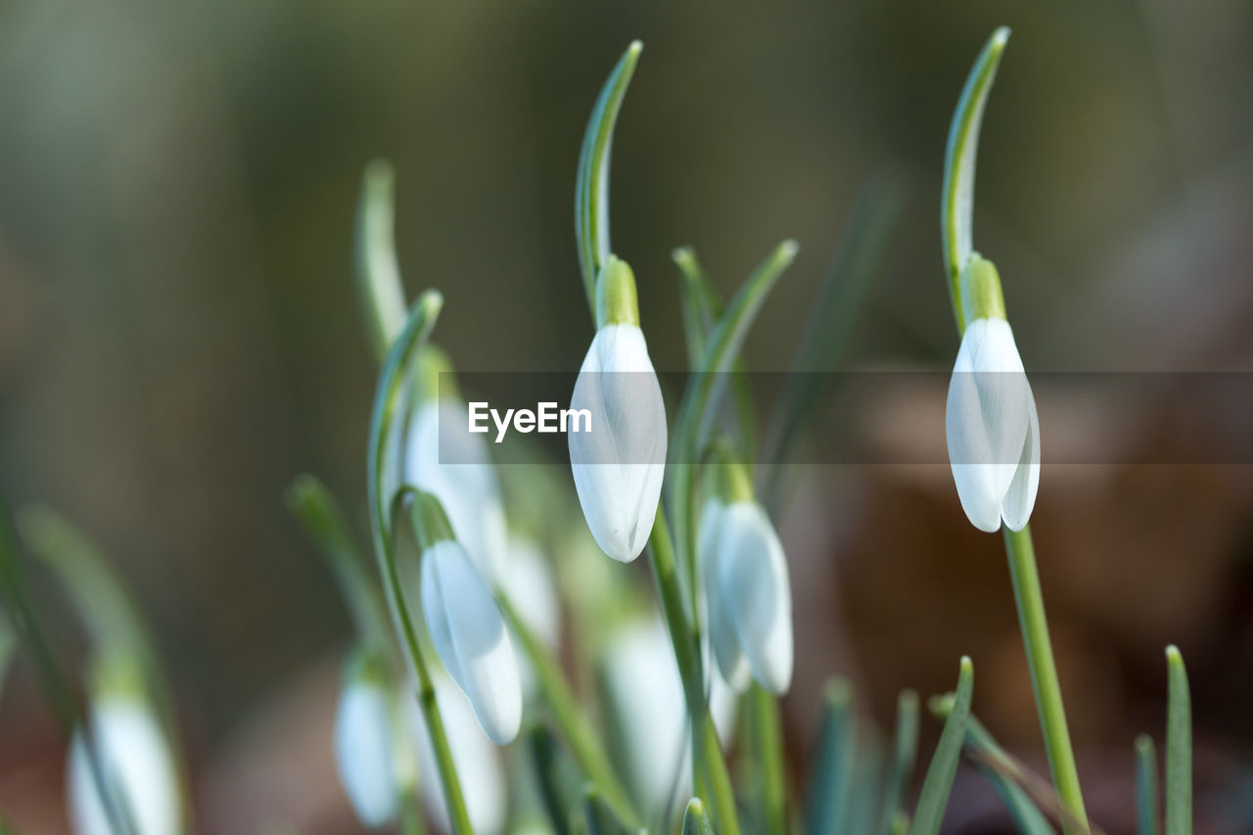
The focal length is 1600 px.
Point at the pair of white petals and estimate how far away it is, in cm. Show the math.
Position in the image: (619, 441)
Opposite edges: (619, 324), (619, 559)
Span in the image = 559 − 324 = 235 px
Actual span ≈ 2.1 cm
Distance from the camera = focal length × actual span ÷ span in the image = 1600 × 2.1 ÷ 235 = 14.3 cm
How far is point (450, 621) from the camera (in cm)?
15.4
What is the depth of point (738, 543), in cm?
16.5
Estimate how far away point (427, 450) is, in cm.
19.2
